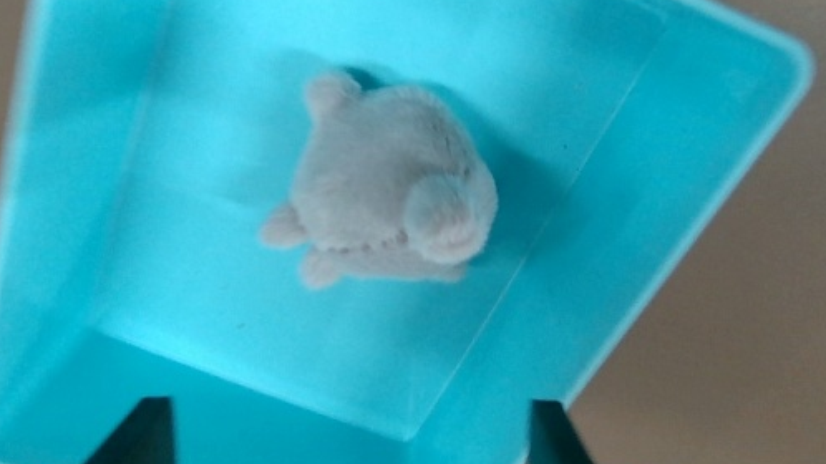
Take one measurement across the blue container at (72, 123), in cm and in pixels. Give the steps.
Physical span ~ 24.3 cm
Opposite edges: (15, 93), (645, 302)
Apparent span = sqrt((645 - 15)**2 + (302 - 93)**2) = 664 px
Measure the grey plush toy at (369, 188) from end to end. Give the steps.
Physical span ~ 9.0 cm
Opposite edges: (299, 166), (492, 227)
Apparent span = sqrt((492 - 299)**2 + (227 - 166)**2) = 202 px
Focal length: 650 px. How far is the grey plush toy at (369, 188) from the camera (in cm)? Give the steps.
Depth = focal length * physical span / apparent span = 650 * 9.0 / 202 = 29.0 cm
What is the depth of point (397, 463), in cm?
40.3
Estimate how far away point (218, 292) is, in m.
0.38
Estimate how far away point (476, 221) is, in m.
0.27
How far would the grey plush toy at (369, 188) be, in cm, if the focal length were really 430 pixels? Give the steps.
Depth = focal length * physical span / apparent span = 430 * 9.0 / 202 = 19.2 cm
